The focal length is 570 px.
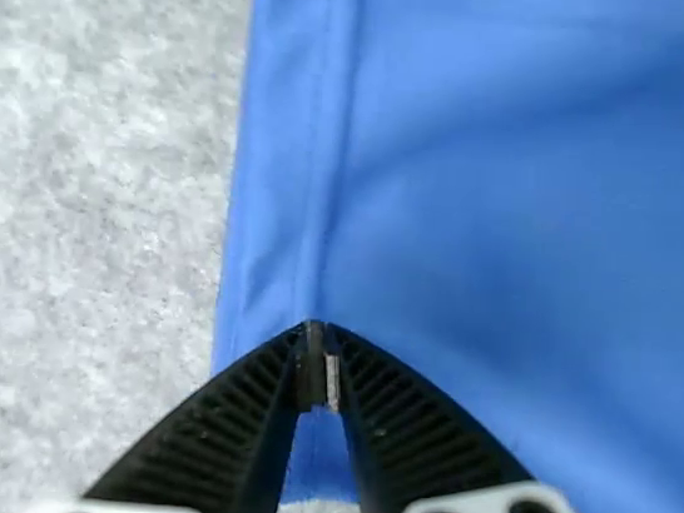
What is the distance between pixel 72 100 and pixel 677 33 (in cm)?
12.4

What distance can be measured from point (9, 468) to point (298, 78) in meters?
0.129

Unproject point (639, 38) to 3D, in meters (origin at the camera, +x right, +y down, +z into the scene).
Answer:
(0.058, -0.043, 0.111)

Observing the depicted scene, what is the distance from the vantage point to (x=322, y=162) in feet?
0.402

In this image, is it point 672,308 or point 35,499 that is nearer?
point 672,308

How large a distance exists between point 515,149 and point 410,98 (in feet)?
0.082

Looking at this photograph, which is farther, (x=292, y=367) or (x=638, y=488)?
(x=638, y=488)

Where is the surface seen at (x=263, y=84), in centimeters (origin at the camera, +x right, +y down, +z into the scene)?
(-1.6, -3.6, 11.8)

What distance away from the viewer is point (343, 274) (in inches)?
5.09

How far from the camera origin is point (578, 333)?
13.3 cm

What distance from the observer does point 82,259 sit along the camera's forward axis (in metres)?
0.134

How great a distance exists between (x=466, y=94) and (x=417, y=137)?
13 millimetres

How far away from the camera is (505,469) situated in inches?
3.33

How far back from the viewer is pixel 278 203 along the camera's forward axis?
125mm

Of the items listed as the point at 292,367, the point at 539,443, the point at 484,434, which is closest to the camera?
the point at 484,434

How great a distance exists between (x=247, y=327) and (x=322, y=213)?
0.111 feet

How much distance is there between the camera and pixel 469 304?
0.131 meters

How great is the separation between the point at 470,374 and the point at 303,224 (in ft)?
0.173

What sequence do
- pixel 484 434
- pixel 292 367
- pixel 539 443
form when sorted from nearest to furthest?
pixel 484 434 < pixel 292 367 < pixel 539 443

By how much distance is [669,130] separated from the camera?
11.8 cm

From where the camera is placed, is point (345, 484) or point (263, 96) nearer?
point (263, 96)

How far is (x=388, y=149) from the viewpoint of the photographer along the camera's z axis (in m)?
0.121

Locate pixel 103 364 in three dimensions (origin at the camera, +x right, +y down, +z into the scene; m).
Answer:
(-0.059, 0.027, 0.143)
